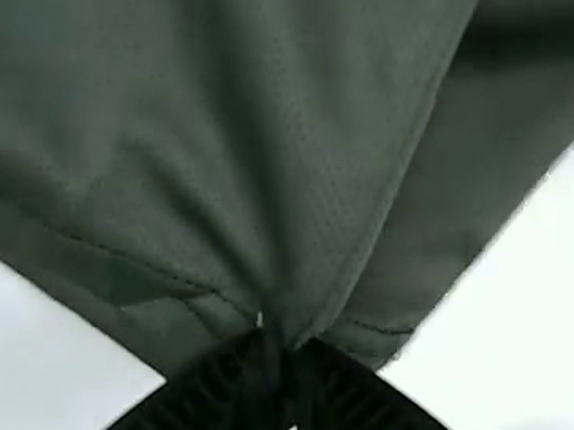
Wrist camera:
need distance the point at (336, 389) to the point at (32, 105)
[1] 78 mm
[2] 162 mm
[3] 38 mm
1
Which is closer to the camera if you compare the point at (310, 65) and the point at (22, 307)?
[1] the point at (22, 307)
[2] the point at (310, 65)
2
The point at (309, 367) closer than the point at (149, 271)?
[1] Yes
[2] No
1
